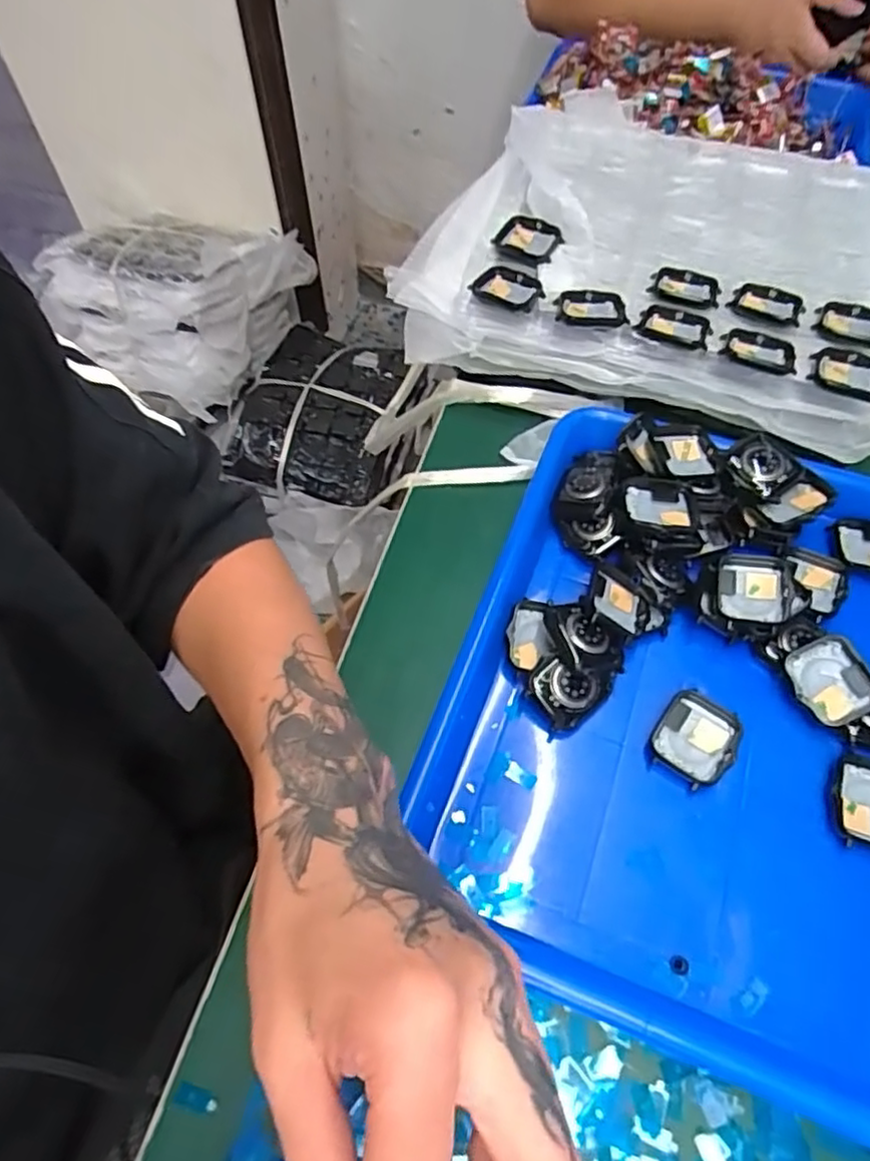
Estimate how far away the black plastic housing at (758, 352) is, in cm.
43.5
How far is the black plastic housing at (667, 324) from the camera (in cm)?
45.1
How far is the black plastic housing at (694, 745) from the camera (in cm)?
34.3
